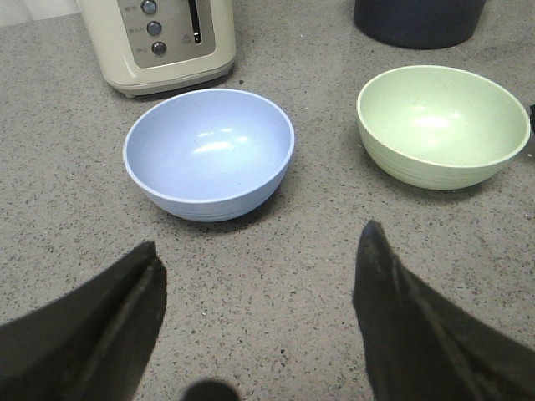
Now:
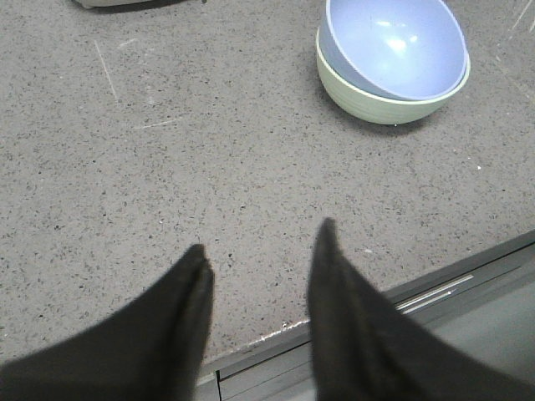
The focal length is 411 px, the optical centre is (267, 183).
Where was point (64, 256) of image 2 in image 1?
hidden
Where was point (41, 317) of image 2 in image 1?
out of view
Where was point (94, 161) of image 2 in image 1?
hidden
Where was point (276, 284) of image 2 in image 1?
[339, 387]
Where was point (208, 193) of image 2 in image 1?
[254, 277]
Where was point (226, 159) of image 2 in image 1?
[271, 238]
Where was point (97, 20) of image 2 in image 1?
[139, 108]
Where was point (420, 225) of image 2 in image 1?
[501, 305]
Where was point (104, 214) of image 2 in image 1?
hidden
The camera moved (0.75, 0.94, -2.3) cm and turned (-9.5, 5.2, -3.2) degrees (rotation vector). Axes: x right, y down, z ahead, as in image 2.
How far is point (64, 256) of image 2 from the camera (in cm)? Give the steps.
Match in image 1: hidden, so can't triangulate
Estimated depth ≈ 29.4 cm
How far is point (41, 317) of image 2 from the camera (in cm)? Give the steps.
Match in image 1: out of view, so can't triangulate
Estimated depth ≈ 27.1 cm
